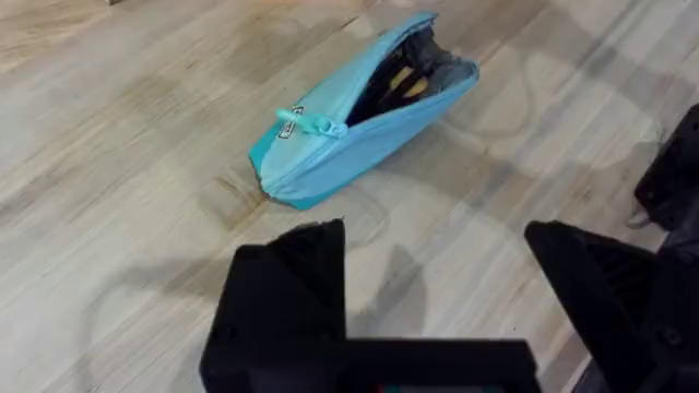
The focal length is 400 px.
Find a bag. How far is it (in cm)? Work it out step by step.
Location: (379, 99)
Endpoints: (332, 75), (389, 154)
Size in the image = √((389 - 332)² + (154 - 75)²) = 97 px
Real size ≈ 9.2 cm
Distance = focal length · real size / size in the image = 400 · 9.2 / 97 = 37.9 cm
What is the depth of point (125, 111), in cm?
35.7
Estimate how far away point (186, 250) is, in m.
0.346
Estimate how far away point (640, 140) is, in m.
0.518
